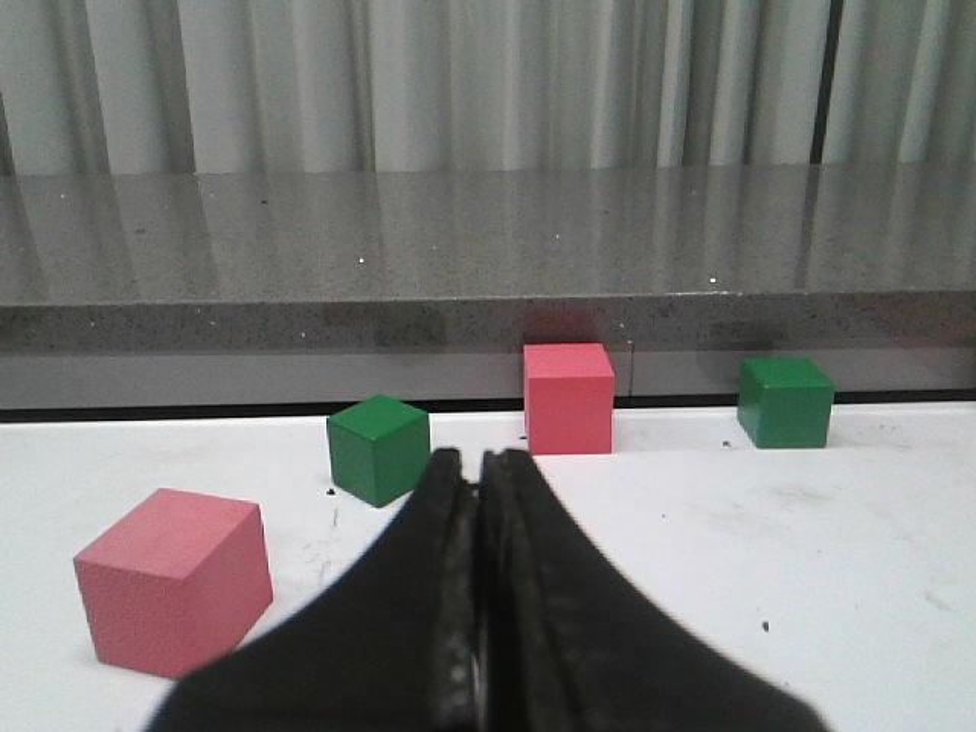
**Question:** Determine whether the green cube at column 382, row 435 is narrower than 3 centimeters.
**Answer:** no

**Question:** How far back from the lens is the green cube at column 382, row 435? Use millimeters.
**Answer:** Around 462 millimeters.

